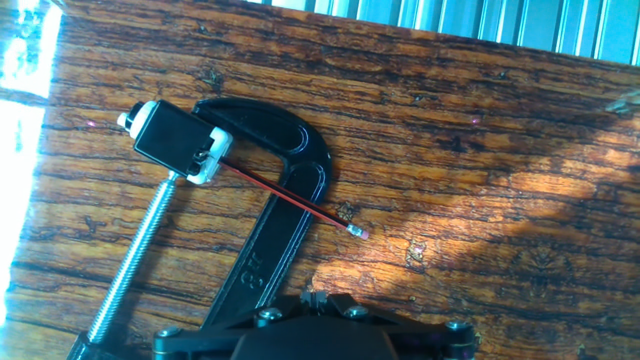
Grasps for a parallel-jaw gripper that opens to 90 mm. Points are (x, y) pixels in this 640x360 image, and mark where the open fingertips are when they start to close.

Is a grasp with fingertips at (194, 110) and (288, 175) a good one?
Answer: No

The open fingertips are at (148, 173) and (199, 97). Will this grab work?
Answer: Yes

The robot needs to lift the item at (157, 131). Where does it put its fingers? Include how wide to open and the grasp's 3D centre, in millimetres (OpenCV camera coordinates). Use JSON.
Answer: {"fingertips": [[158, 175], [197, 101]], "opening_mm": 66, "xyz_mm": [-114, -30, 357]}

